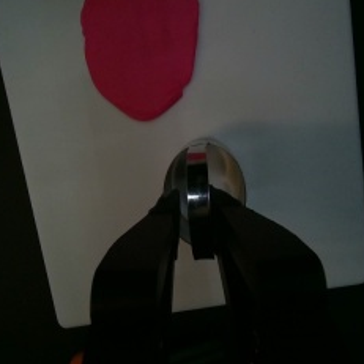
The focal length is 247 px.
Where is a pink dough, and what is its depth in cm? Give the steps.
Location: (142, 41)
Edges: (85, 45), (196, 45)
Apparent span = 196 - 85 = 111 px
Physical span ≈ 9.2 cm
Depth = focal length * physical span / apparent span = 247 * 9.2 / 111 = 20.5 cm
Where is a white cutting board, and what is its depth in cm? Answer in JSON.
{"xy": [301, 65], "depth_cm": 18.7}
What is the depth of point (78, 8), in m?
0.205
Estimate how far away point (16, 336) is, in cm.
25.2
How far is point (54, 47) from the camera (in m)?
0.212
